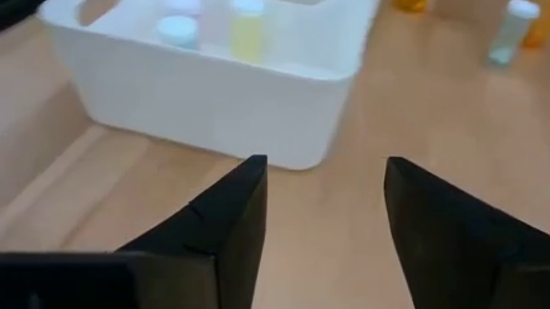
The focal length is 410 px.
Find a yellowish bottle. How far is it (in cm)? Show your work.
Position in the image: (246, 4)
Opposite edges: (231, 28), (263, 28)
Size in the image = 263 - 231 = 32 px
True size ≈ 2.5 cm
Distance = focal length * true size / size in the image = 410 * 2.5 / 32 = 32.0 cm
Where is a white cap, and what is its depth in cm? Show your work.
Position in the image: (523, 8)
Opposite edges: (507, 4), (539, 12)
Size in the image = sqrt((539 - 507)^2 + (12 - 4)^2) = 33 px
True size ≈ 2.9 cm
Distance = focal length * true size / size in the image = 410 * 2.9 / 33 = 36.0 cm
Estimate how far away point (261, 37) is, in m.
0.34
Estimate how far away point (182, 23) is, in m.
0.28
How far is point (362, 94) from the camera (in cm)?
34.5
